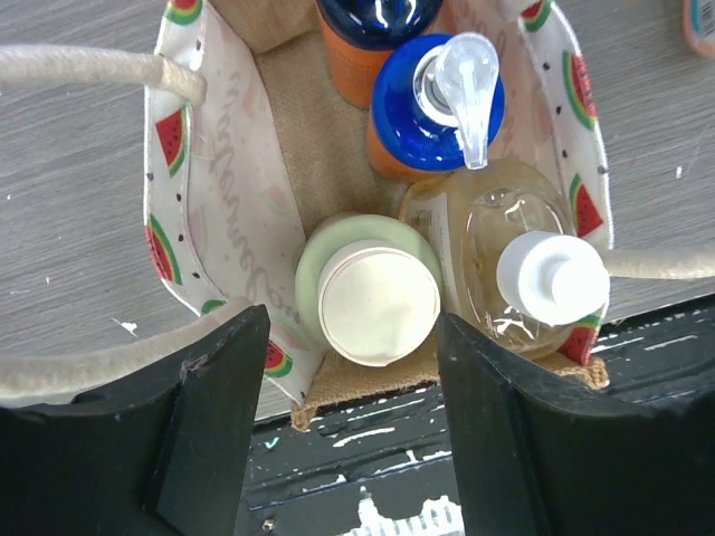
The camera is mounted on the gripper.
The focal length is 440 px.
pixel of the blue pump bottle - <436, 101>
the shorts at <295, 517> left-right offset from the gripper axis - no shorts in view
claw tip to the white-capped amber bottle at <553, 277> distance - 66 mm
pixel of the pale yellow-green bottle - <378, 304>
